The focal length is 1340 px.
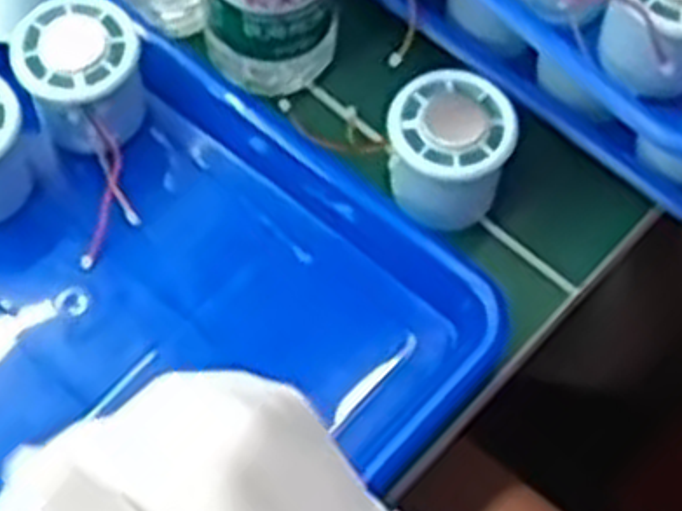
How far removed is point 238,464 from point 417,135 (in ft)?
0.959

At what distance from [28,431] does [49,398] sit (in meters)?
0.018

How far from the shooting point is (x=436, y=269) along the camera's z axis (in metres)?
0.599

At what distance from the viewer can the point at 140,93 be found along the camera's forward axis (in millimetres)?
658

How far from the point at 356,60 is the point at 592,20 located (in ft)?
0.427

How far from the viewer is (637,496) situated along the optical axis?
1208 millimetres

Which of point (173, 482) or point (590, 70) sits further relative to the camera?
point (590, 70)

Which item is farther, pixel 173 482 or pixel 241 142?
pixel 241 142

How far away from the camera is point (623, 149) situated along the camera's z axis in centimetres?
62.0

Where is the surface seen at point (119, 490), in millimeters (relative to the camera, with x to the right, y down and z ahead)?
(-55, 58, 332)

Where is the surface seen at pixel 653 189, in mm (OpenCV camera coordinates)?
(144, -30, 615)

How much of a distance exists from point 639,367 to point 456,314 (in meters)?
0.549

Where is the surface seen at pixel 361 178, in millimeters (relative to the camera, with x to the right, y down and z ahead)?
(10, -35, 620)

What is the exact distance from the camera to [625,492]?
1215mm

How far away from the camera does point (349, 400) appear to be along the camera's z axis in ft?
1.958

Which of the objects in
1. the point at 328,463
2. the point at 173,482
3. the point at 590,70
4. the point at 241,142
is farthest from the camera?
the point at 241,142

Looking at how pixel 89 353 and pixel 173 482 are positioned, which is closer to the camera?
pixel 173 482

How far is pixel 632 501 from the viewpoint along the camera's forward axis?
121.3 centimetres

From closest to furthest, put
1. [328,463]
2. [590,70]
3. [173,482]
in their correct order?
[173,482]
[328,463]
[590,70]

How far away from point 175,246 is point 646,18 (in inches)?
9.35

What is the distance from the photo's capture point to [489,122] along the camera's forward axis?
0.600 meters

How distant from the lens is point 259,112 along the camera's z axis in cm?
64.1
